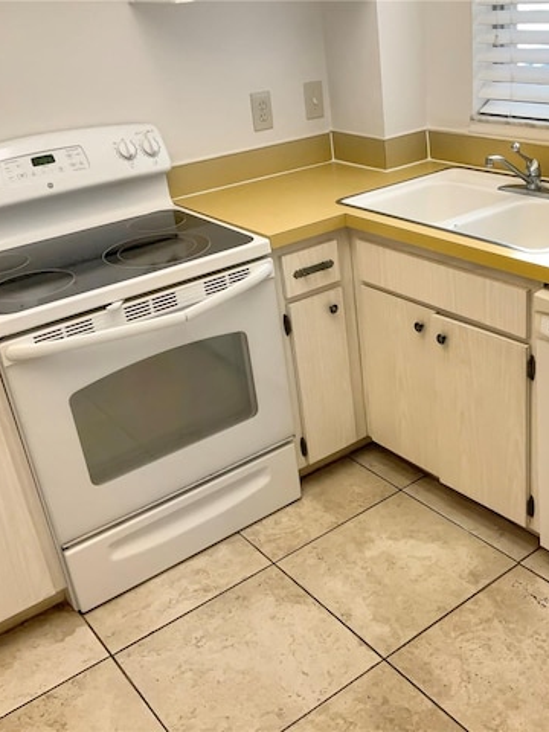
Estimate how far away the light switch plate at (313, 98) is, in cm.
271.5
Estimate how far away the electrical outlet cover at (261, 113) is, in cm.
260.9
